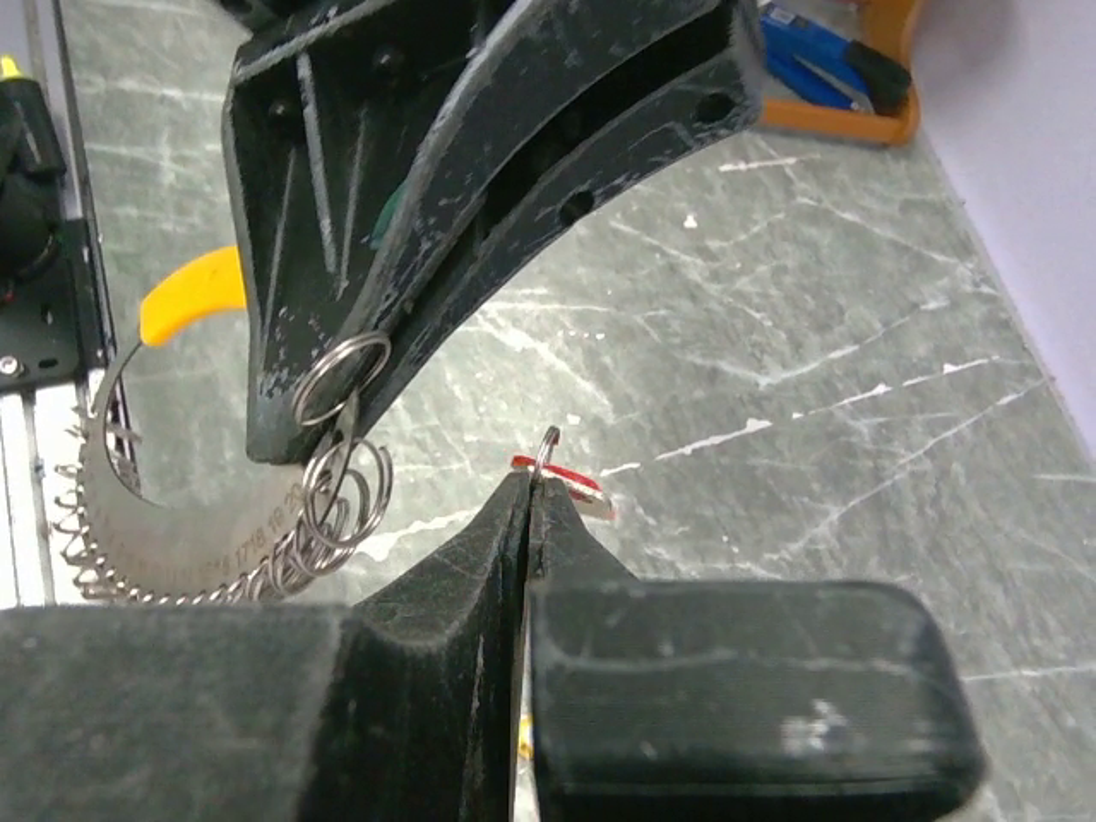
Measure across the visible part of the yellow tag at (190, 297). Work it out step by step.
Real size: about 1.5 cm
Edge pixels: (178, 269), (199, 317)
Apparent size = sqrt((199 - 178)^2 + (317 - 269)^2) = 52 px
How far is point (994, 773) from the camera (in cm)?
46.5
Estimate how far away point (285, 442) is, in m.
0.130
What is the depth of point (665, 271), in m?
0.538
